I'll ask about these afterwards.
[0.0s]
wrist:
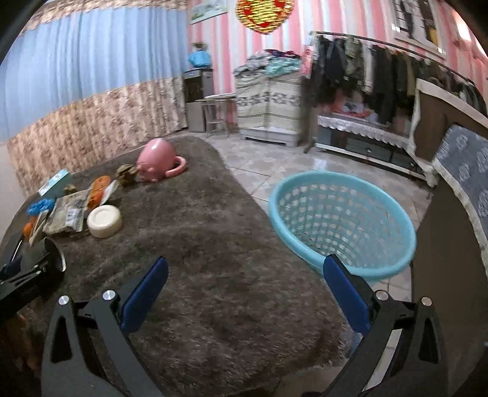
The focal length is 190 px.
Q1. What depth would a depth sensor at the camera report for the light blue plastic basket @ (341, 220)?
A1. Roughly 38.5 centimeters

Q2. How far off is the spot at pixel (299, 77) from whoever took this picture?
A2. Roughly 151.0 centimeters

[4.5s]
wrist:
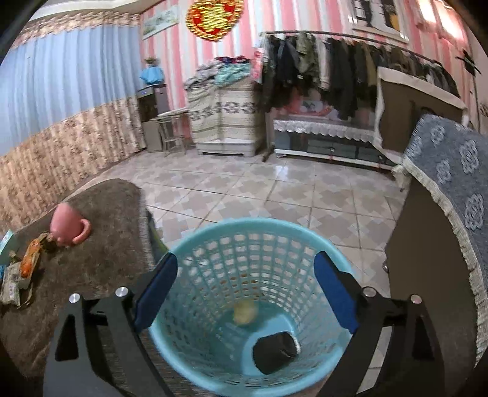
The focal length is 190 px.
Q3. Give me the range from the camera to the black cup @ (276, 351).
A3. Roughly 23.6 centimeters

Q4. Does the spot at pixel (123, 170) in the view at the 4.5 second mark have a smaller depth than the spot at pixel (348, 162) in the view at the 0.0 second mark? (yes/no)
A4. No

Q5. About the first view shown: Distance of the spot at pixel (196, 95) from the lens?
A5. Roughly 247.2 centimeters

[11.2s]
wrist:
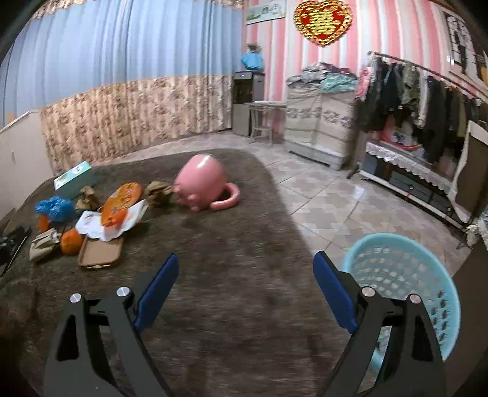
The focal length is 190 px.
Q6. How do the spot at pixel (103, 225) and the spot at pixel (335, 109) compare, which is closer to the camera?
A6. The spot at pixel (103, 225)

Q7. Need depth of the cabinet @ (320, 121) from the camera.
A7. Roughly 169.2 centimeters

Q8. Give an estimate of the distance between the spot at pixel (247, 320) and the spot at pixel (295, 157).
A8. Roughly 207.1 centimeters

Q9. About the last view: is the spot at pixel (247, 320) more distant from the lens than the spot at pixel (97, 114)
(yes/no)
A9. No

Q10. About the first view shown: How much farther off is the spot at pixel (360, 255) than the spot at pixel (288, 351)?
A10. Roughly 24.1 centimeters

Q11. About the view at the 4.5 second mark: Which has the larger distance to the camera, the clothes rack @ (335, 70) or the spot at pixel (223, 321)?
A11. The clothes rack @ (335, 70)

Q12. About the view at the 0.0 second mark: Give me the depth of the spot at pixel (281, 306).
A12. Roughly 15.0 centimeters

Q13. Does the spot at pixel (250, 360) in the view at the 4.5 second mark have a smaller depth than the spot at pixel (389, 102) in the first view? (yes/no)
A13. Yes

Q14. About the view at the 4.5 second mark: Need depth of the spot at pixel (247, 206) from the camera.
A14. Roughly 120.7 centimeters

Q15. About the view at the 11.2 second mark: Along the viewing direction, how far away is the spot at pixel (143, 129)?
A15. Roughly 211.8 centimeters

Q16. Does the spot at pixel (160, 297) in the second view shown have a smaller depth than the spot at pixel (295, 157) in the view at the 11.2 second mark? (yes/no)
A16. Yes

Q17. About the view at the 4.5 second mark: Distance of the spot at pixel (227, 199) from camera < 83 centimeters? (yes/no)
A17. No

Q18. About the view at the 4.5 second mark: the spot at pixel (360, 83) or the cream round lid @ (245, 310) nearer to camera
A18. The cream round lid @ (245, 310)

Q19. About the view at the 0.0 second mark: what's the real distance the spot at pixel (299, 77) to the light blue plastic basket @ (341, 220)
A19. Roughly 171.8 centimeters

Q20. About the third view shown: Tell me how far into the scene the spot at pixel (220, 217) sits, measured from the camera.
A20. Roughly 27.4 centimeters

